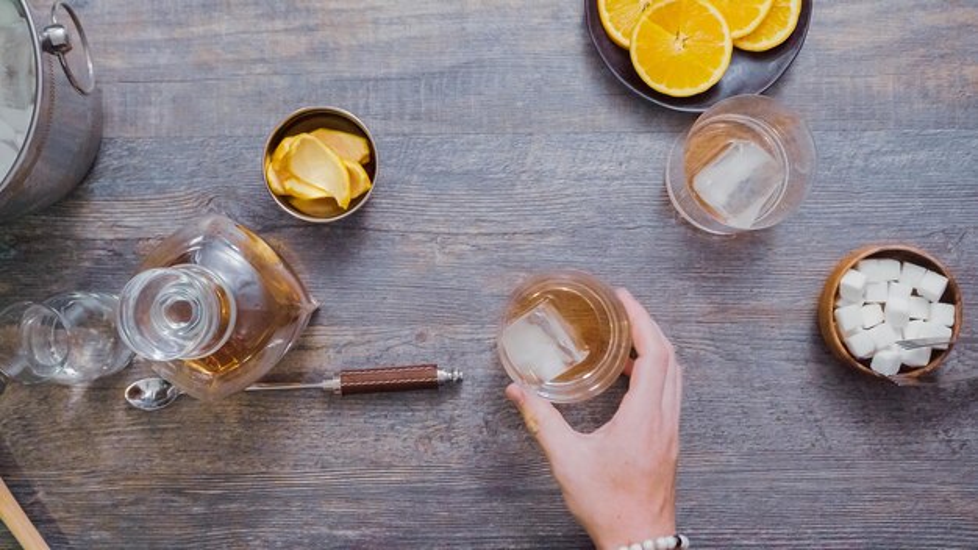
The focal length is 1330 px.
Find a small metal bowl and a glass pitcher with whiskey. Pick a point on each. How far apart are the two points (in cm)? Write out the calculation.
Small metal bowl: pixel (310, 125), depth ≈ 86.2 cm
Glass pitcher with whiskey: pixel (213, 308), depth ≈ 76.4 cm
Difference across the image ≈ 12.4 cm
Depth difference = 86.2 - 76.4 = 9.8 cm
Straight-line distance = sqrt(difference across the image^2 + depth difference^2) = sqrt(12.4^2 + 9.8^2) = 15.8 cm
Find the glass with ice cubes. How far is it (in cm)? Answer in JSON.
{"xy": [741, 166], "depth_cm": 87.2}
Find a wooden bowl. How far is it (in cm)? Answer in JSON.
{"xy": [894, 255], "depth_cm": 86.8}
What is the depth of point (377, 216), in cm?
88.6
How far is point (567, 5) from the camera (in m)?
0.889
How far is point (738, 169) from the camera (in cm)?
87.1
